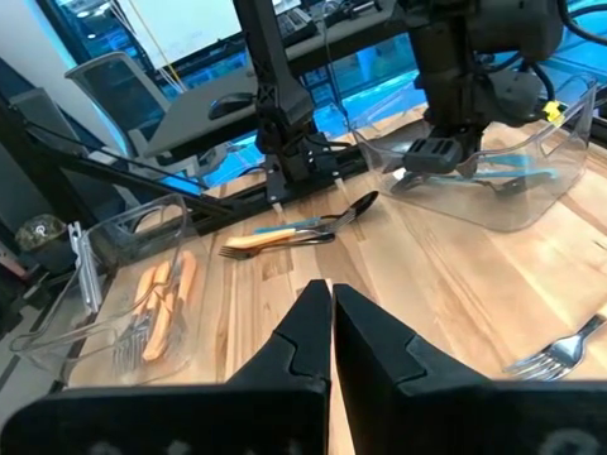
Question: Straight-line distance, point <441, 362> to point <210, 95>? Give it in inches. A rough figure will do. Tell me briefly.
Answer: The straight-line distance between point <441, 362> and point <210, 95> is 56 inches.

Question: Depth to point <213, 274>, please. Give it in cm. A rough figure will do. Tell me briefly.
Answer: In this image, the depth of point <213, 274> is roughly 59 centimetres.

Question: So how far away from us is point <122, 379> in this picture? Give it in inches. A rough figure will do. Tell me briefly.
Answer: The depth of point <122, 379> is 19 inches.

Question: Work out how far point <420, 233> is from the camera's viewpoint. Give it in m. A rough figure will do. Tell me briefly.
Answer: The distance from the camera to point <420, 233> is 0.49 metres.

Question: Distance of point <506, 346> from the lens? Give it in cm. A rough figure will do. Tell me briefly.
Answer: The depth of point <506, 346> is 34 centimetres.

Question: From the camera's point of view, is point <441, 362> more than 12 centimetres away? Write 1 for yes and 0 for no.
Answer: 0

